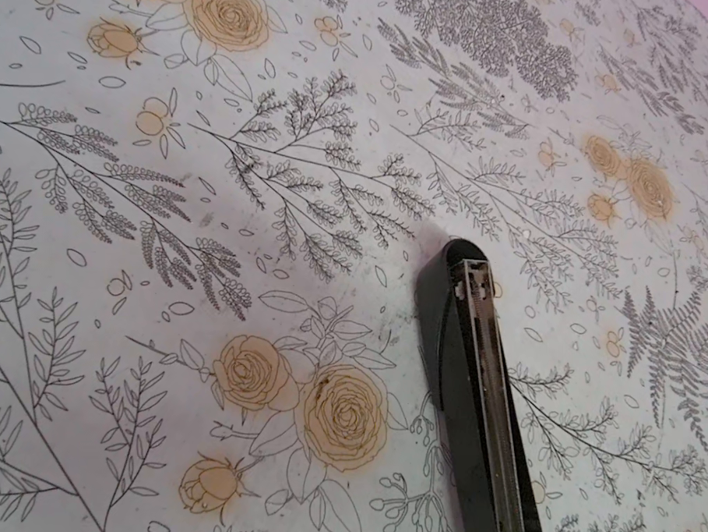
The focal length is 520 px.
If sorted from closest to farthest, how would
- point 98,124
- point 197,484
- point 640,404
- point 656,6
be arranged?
point 197,484
point 98,124
point 640,404
point 656,6

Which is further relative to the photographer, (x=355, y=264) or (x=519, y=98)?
(x=519, y=98)

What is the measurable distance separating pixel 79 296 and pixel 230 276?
0.054 metres

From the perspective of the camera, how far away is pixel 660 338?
11.90 inches

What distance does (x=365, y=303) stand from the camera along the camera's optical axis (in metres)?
0.231

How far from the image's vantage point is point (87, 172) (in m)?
0.202

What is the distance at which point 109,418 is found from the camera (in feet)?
0.577

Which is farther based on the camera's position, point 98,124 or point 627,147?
point 627,147

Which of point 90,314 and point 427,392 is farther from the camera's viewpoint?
point 427,392

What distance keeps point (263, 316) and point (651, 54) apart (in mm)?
379

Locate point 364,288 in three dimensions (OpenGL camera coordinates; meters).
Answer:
(0.004, -0.010, -0.233)

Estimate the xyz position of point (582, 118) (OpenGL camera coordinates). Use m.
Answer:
(0.150, 0.090, -0.345)

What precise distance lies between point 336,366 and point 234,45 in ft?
0.489

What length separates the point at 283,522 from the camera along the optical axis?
0.186m

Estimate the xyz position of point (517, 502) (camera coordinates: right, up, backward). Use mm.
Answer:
(62, -84, -196)

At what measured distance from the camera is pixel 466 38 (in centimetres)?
32.4

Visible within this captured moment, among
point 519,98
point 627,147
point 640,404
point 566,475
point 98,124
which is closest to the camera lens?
point 98,124

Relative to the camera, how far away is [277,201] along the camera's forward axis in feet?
0.756

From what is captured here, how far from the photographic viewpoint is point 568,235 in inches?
11.82

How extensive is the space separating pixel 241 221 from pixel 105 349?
7.0cm

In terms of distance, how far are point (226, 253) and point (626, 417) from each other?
0.217 meters

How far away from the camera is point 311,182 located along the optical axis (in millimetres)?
241
